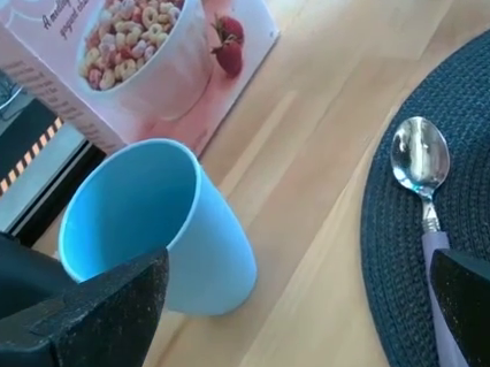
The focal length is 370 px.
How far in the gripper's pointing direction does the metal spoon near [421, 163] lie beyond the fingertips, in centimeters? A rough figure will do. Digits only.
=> 12
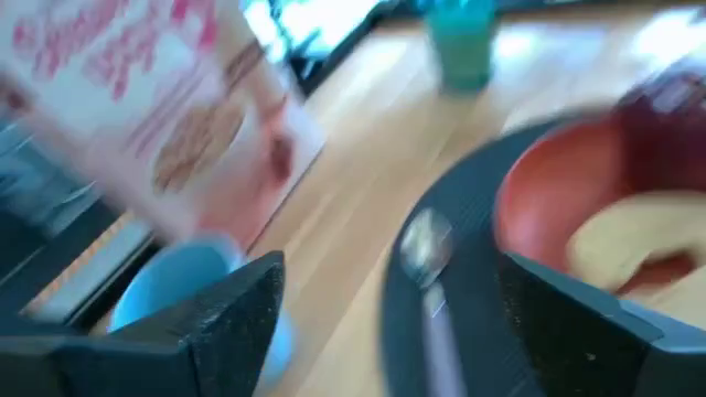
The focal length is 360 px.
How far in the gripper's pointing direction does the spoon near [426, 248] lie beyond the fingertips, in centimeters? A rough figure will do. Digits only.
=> 15
